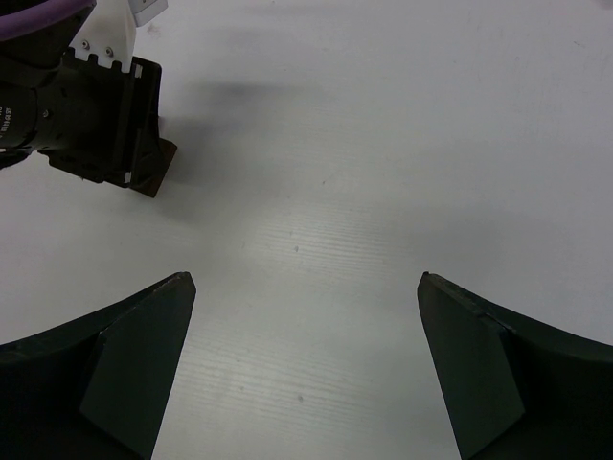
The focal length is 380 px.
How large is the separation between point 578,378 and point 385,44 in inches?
14.92

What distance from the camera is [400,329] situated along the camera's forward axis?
12.78 inches

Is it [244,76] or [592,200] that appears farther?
[244,76]

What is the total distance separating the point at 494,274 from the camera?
0.320 metres

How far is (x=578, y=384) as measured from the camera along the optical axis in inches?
2.38

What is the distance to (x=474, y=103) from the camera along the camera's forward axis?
1.147 ft

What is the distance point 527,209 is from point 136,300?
32.7 centimetres

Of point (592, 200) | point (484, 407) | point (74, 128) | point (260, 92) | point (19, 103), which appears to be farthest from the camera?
point (260, 92)

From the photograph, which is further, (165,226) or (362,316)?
(165,226)

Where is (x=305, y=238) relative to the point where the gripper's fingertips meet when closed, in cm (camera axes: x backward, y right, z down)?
(-20.4, 0.2, -1.2)

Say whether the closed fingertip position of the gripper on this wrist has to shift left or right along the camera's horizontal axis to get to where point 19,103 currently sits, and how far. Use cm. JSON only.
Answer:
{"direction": "left", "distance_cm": 15.7}

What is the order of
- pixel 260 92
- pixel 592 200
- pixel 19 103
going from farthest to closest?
pixel 260 92, pixel 592 200, pixel 19 103

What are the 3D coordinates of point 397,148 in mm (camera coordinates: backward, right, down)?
(-354, 88, -75)

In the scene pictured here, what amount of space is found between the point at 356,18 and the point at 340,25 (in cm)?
1.8

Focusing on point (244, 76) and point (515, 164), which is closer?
point (515, 164)

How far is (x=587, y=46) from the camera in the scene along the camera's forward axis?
0.342 meters

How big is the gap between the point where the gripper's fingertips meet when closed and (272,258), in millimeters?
207

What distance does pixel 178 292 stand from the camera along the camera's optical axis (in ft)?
0.438

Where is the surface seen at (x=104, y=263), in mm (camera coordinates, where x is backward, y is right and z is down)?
(-381, -202, 35)

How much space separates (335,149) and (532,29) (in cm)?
21.7

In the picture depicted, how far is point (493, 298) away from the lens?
31.7cm

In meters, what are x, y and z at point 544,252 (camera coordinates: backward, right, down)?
(-0.317, 0.204, 0.020)

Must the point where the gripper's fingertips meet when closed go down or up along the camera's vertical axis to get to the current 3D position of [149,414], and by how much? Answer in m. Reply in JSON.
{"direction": "down", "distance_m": 0.034}

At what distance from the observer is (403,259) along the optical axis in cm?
33.5

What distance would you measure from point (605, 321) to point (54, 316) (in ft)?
1.653

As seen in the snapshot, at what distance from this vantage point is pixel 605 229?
0.312 meters

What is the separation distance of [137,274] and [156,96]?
175 mm
